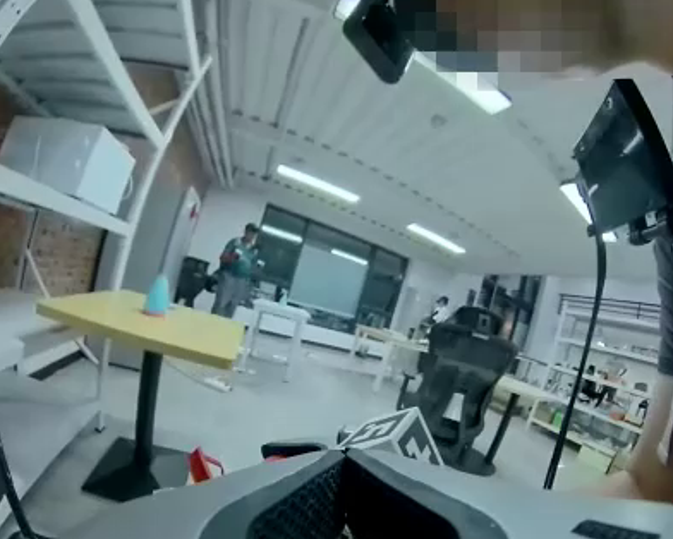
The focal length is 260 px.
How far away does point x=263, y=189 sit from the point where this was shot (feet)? 16.1
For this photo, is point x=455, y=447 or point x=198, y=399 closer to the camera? point x=455, y=447
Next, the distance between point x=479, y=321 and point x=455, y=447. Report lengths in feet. 2.5
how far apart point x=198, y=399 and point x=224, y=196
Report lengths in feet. 13.3
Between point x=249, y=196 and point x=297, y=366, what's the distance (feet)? 10.9
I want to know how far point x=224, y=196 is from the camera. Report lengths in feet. 15.5
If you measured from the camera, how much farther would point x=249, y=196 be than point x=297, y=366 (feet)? 4.9
